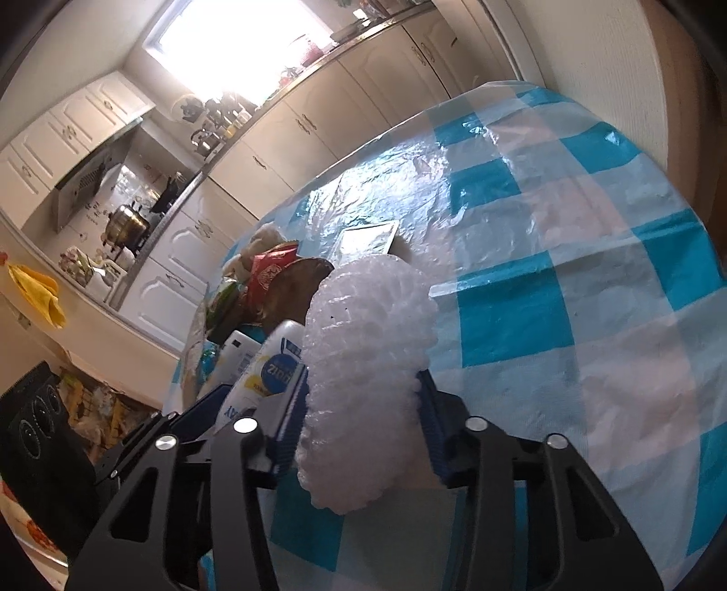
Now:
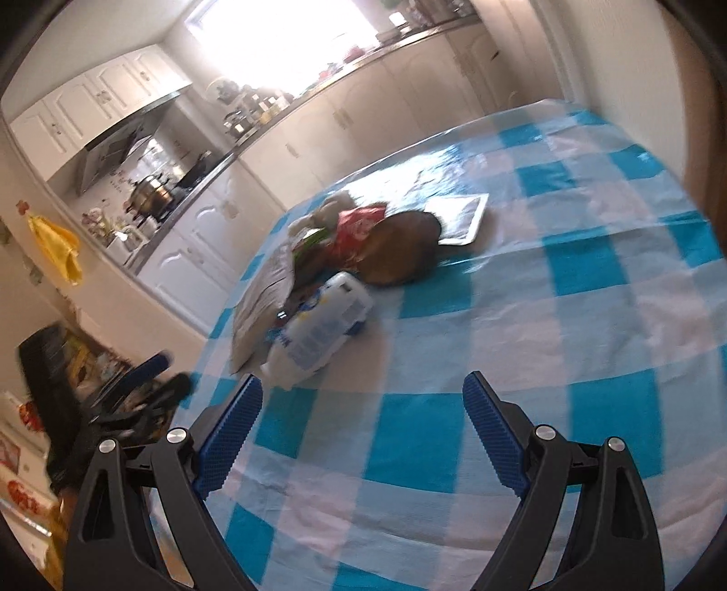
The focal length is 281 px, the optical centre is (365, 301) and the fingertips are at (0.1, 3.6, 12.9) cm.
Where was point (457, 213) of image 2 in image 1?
[364, 250]
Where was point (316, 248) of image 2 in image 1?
[235, 299]
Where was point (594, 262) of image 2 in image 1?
[526, 312]
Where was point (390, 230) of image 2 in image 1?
[283, 283]
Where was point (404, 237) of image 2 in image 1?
[298, 293]
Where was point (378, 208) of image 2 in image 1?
[289, 250]
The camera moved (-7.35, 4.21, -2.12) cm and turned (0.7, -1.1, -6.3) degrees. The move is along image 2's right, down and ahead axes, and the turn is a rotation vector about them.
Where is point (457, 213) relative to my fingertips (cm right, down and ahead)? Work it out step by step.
Match in image 1: (364, 250)
Lens distortion: too large to triangulate
Depth by eye ≈ 23.3 cm
Right of the camera ≈ 8.2 cm
Down from the camera ≈ -7.8 cm
Offset = (right, down, depth) - fingertips = (8.2, -7.8, 23.3) - (0.1, 3.6, 12.9) = (8.1, -11.4, 10.4) cm
Between the fingers? no
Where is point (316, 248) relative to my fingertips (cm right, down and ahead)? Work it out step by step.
Match in image 1: (235, 299)
Lens distortion: too large to triangulate
Depth by eye ≈ 26.8 cm
Right of the camera = (x - centre x) · depth / focal length = (316 - 365) · 26.8 / 281 = -4.7 cm
Down from the camera = (y - centre y) · depth / focal length = (248 - 301) · 26.8 / 281 = -5.1 cm
Offset = (right, down, depth) - fingertips = (-4.7, -5.1, 26.8) - (0.1, 3.6, 12.9) = (-4.8, -8.7, 13.9) cm
Between the fingers? no
